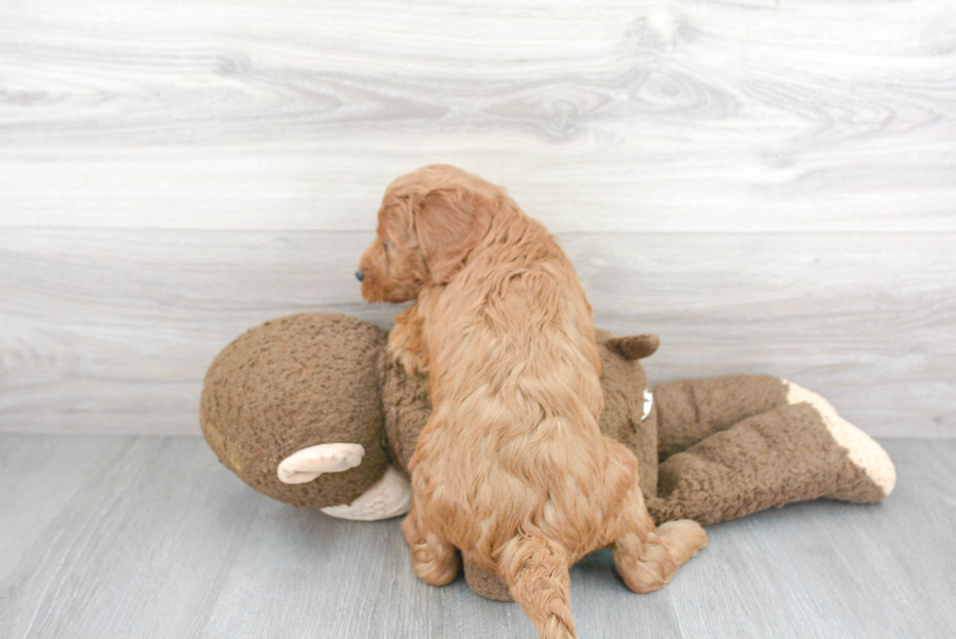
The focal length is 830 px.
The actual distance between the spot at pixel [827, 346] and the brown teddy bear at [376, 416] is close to 45.0 centimetres.
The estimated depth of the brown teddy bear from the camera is 67.2 centimetres.
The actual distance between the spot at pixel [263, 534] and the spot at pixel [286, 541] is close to 2.5 centimetres.
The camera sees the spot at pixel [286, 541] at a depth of 70.4 centimetres.
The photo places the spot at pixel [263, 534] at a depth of 71.5 centimetres.
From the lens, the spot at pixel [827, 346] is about 81.0 centimetres away.
